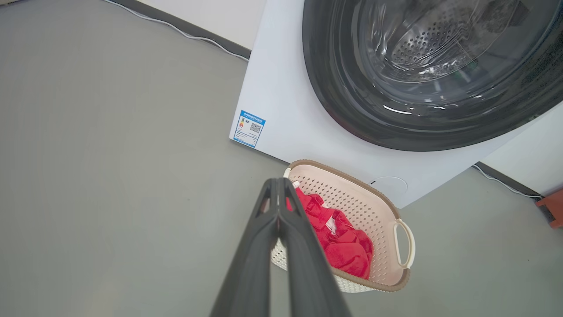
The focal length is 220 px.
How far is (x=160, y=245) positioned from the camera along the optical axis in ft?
1.260

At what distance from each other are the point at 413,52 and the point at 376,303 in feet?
1.744

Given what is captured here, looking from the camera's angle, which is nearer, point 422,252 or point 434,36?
point 434,36

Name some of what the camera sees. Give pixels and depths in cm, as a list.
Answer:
- basket (364, 207): 53.7 cm

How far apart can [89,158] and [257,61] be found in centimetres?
37.9

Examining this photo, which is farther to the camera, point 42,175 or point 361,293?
point 361,293

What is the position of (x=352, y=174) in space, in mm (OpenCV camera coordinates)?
(197, 15, 601)

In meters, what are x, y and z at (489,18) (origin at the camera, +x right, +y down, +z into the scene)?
(0.342, -0.248, 0.334)

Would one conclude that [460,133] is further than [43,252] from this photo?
Yes

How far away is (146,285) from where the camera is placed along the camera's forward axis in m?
0.340

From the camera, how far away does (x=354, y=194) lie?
0.531m

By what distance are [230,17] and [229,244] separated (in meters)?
0.771

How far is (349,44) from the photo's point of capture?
1.251 ft

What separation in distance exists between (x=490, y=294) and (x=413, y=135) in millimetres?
581

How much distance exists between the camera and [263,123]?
530 millimetres

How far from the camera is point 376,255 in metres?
0.483

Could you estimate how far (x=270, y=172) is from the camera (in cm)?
60.1

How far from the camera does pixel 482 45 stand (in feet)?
1.190
